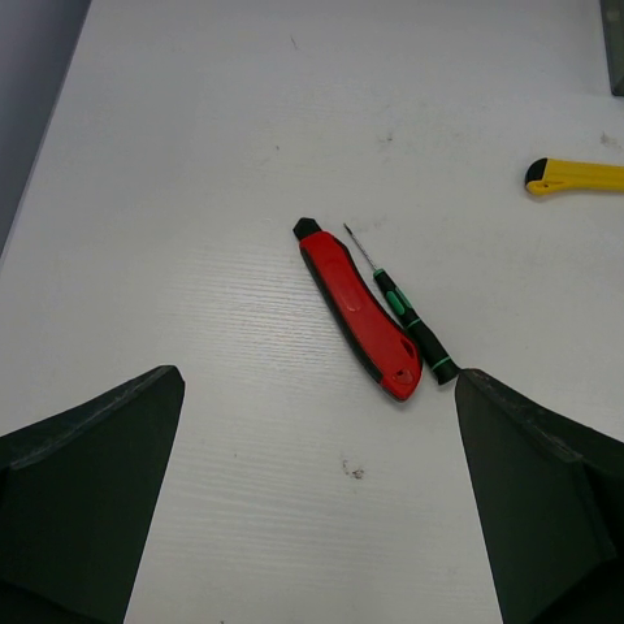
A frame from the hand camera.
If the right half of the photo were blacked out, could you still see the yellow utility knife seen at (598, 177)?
no
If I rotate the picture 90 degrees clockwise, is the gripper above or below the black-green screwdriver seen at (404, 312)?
above
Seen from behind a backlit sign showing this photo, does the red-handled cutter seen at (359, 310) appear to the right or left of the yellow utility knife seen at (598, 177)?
right
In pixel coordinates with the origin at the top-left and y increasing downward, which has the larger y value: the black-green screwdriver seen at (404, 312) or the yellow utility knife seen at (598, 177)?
the black-green screwdriver
